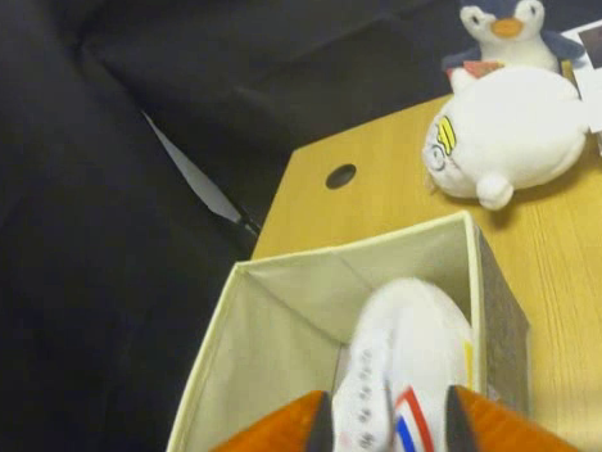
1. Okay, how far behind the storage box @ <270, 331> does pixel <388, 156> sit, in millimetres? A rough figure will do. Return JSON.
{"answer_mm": 307}
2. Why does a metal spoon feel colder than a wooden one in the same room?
Metal conducts heat away from your hand faster than wood does.
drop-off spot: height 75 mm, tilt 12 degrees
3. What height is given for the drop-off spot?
The height given is 75 mm.
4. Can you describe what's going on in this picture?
An open, light-coloured box stands by a wooden surface, with a white object in or above it and blurry orange gripper tips at the bottom edge. A white plush toy and a penguin toy sit on the wood further back. Dark fabric fills the left side and the background.
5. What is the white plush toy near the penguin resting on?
It is resting on the wooden surface.
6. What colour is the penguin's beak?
Orange.
